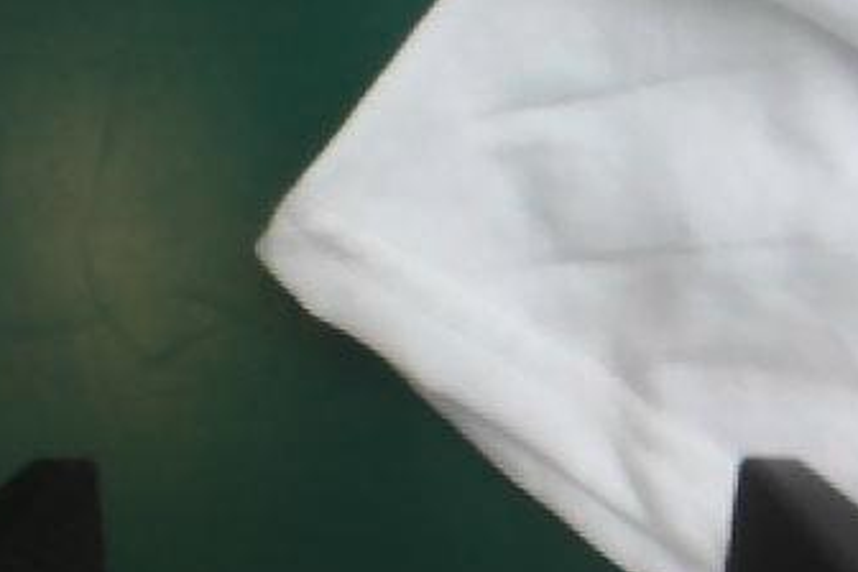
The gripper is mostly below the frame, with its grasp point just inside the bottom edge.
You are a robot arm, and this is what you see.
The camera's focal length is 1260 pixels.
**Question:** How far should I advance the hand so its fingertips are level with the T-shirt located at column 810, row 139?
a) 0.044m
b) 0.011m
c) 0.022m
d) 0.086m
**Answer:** d) 0.086m

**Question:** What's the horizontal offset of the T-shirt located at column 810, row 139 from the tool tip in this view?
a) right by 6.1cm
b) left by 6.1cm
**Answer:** a) right by 6.1cm

